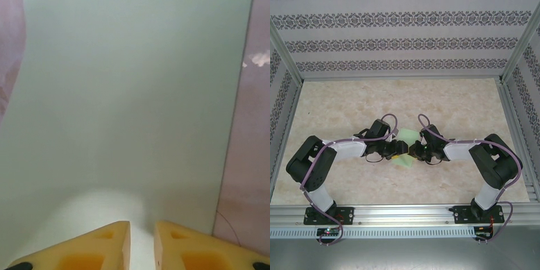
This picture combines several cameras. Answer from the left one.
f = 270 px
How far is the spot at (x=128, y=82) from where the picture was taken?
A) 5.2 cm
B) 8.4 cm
B)
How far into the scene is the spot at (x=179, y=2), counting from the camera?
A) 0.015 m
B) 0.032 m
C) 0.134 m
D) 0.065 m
D)
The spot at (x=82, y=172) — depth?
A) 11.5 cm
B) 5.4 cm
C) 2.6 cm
A)
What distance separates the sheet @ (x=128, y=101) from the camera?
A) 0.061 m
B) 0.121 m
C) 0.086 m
C)
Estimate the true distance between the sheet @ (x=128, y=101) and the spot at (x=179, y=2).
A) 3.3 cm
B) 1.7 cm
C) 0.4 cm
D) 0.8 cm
A)
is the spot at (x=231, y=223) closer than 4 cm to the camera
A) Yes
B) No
B)
